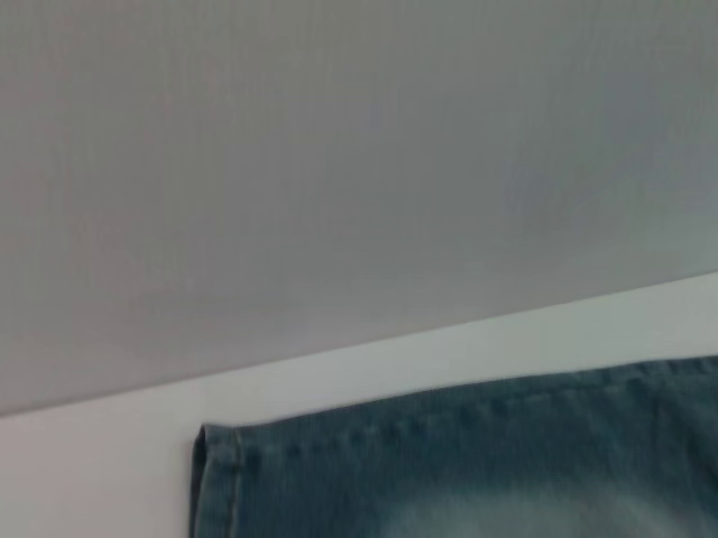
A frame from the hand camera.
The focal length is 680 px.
The vector from the spot at pixel column 134, row 103 to the shorts near column 449, row 460 has a length of 9 inches.
The range from the camera to the spot at pixel column 175, row 281 is 14 inches.
Looking at the spot at pixel column 310, row 95 and the shorts near column 449, row 460, the camera sits closer to the spot at pixel column 310, row 95.
The distance between the camera and the spot at pixel column 638, row 144 comes out to 16 inches.
When the spot at pixel column 269, row 247 and the spot at pixel column 134, row 103 are compared by camera distance, the farther is the spot at pixel column 269, row 247.
